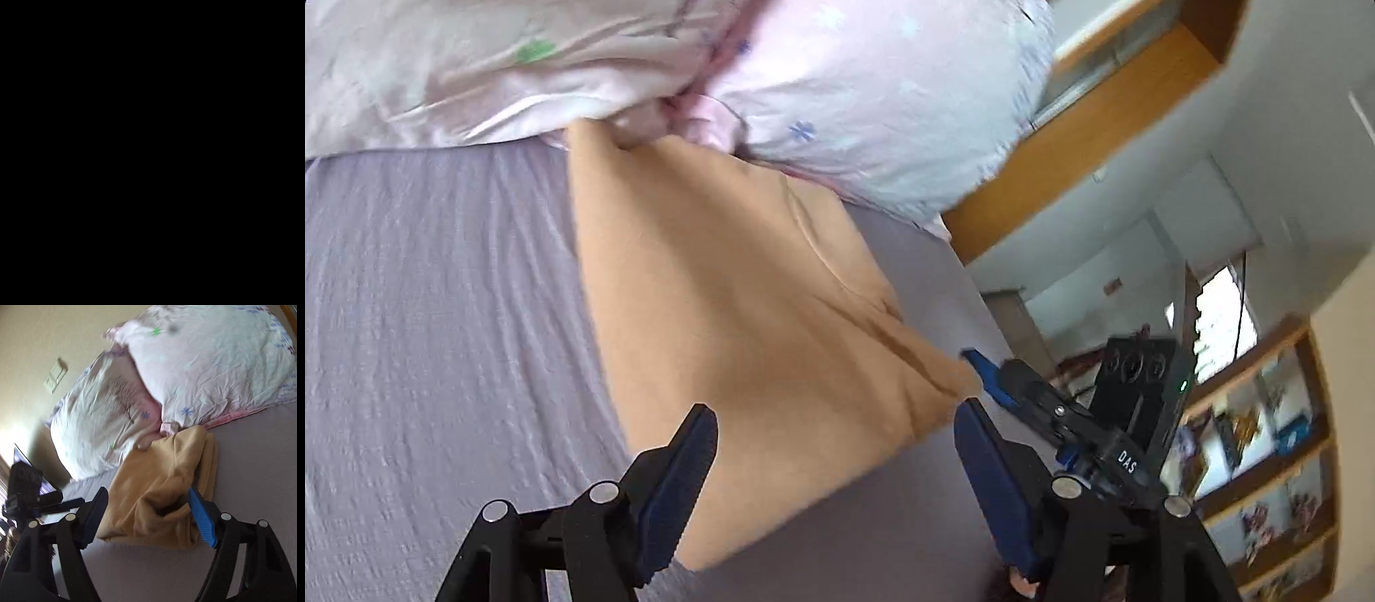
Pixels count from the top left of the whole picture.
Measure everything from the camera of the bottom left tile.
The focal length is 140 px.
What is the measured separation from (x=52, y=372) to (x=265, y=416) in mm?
848

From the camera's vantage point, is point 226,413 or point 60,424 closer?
point 226,413

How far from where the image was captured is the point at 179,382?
0.919 feet

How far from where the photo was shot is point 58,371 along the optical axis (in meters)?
0.480

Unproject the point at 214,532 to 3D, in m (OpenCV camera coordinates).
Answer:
(0.037, 0.044, 0.064)

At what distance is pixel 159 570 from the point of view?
0.156 meters

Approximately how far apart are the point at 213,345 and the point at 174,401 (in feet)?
0.546

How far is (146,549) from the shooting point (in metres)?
0.199

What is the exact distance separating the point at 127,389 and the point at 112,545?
1.319 ft

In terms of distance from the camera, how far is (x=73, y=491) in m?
0.598

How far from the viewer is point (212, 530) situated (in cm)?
6.5

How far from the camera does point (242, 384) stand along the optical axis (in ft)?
0.734

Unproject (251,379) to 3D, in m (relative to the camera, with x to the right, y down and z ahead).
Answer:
(0.217, -0.158, 0.205)

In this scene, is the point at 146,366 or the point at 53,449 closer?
the point at 146,366

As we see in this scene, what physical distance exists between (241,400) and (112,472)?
17.93 inches

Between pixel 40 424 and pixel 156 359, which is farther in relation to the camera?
pixel 40 424

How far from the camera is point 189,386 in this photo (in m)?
0.277

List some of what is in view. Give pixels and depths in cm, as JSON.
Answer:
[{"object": "wall switch", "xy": [55, 376], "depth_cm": 49.9}]
